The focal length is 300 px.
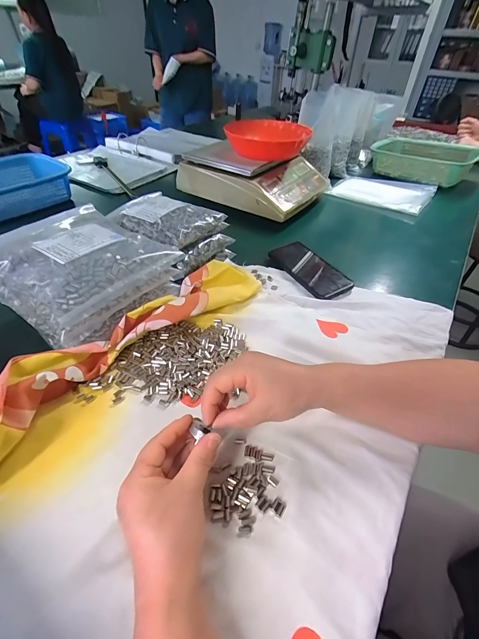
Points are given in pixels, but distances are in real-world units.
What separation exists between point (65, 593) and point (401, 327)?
19.01 inches

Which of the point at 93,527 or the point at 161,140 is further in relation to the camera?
the point at 161,140

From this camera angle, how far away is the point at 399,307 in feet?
1.61

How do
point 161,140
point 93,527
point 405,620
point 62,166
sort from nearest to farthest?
point 93,527 < point 405,620 < point 62,166 < point 161,140

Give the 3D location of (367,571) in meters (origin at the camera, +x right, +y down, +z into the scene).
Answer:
(0.105, 0.206, 0.245)

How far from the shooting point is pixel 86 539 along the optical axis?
0.832ft

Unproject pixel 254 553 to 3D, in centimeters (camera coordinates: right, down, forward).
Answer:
(1.2, 19.7, 25.2)

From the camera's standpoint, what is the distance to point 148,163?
0.97m

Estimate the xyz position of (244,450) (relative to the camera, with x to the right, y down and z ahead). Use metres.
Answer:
(0.005, 0.138, 0.317)

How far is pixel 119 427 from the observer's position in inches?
13.21

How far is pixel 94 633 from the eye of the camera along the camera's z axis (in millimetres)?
212

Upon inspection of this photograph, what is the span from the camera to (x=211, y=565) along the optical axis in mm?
244

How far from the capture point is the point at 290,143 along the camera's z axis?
67.0cm

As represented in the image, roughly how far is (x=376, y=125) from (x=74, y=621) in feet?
4.57

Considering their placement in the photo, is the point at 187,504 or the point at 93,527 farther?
the point at 93,527

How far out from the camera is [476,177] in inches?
38.78

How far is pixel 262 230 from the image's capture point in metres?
0.71

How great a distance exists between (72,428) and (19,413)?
0.178 feet

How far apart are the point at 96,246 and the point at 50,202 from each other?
1.548 ft

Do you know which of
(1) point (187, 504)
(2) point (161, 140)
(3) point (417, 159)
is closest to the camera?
(1) point (187, 504)

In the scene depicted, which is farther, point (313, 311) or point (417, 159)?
point (417, 159)

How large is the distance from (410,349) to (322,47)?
1.28 meters

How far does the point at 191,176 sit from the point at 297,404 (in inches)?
26.08
